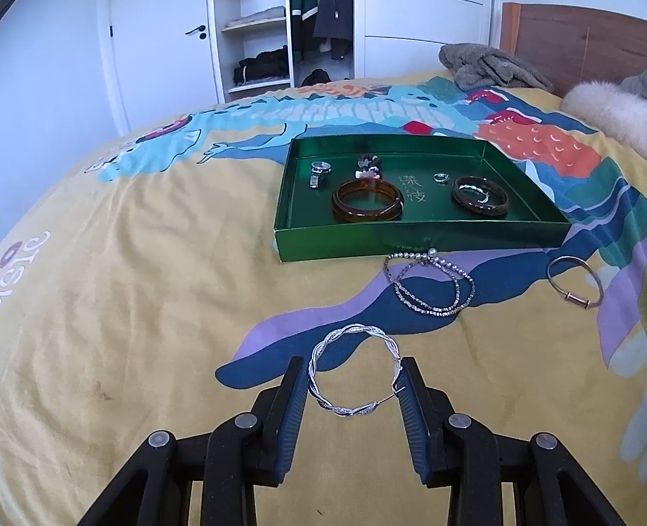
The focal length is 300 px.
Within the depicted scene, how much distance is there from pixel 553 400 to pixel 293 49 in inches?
67.28

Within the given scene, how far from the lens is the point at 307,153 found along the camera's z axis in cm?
40.7

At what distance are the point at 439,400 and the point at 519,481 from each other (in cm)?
3.9

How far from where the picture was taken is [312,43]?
1.27 m

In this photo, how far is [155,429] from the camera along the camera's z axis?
154 mm

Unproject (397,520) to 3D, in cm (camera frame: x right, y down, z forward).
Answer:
(3.5, 13.4, 10.7)

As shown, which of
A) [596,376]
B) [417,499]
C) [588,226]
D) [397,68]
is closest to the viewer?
[417,499]

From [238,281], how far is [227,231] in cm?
7.5

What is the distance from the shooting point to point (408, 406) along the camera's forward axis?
90mm

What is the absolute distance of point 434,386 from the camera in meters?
0.16

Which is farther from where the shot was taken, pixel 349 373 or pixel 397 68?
pixel 397 68

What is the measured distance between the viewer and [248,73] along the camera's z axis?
1407 millimetres

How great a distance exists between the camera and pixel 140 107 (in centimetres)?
178.0

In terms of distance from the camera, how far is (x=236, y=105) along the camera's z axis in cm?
81.8

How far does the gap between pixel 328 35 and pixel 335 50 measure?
0.800ft

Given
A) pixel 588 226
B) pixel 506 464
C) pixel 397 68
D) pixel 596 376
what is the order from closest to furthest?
1. pixel 506 464
2. pixel 596 376
3. pixel 588 226
4. pixel 397 68

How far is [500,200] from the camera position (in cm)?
30.7

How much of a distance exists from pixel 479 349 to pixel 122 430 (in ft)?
0.86

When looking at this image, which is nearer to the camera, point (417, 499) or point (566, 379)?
point (417, 499)

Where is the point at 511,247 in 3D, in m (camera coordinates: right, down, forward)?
(0.183, -0.019, 0.249)

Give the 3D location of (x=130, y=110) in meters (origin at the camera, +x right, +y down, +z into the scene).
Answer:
(-1.576, -1.248, 1.776)

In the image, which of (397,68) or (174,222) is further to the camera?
(397,68)

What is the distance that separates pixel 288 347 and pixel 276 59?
1673 millimetres
